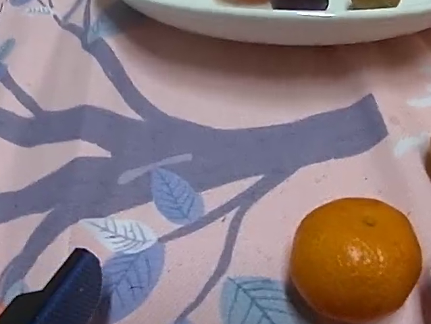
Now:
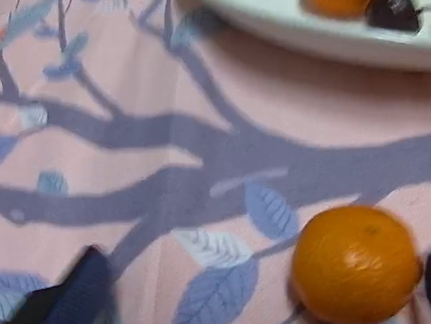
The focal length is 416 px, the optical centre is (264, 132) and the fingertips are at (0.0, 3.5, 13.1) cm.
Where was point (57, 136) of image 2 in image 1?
out of view
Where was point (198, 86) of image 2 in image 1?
[110, 79]
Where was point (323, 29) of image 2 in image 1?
[229, 13]
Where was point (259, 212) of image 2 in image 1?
[164, 197]
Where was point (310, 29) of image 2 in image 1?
[216, 14]
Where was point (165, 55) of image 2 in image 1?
[81, 52]
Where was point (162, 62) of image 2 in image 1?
[78, 59]
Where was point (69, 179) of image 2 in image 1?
out of view
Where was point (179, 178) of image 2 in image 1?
[88, 169]
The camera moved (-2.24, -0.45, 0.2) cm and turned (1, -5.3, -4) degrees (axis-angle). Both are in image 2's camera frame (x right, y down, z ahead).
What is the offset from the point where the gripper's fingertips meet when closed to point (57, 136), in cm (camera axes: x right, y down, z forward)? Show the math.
Match in image 1: out of view, so can't triangulate
Depth ≈ 18.0 cm
Right of the camera ≈ -9.9 cm
Down from the camera ≈ 0.2 cm
From the fingertips = (right, down, depth) - fingertips = (-9.9, 0.2, 18.0) - (0.0, 3.5, 13.1) = (-9.9, -3.3, 4.9) cm
If I closed now, would that point be between the fingertips? no
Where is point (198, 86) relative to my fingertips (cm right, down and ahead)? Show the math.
Match in image 1: (110, 79)
Lens distortion: too large to triangulate
Depth ≈ 19.1 cm
Right of the camera = (x - centre x) * depth / focal length = (198 - 264) * 19.1 / 416 = -3.0 cm
Down from the camera = (y - centre y) * depth / focal length = (86 - 132) * 19.1 / 416 = -2.1 cm
From the fingertips = (right, down, depth) - fingertips = (-3.0, -2.1, 19.1) - (0.0, 3.5, 13.1) = (-3.0, -5.6, 6.0) cm
If I closed now, would that point be between the fingertips? no
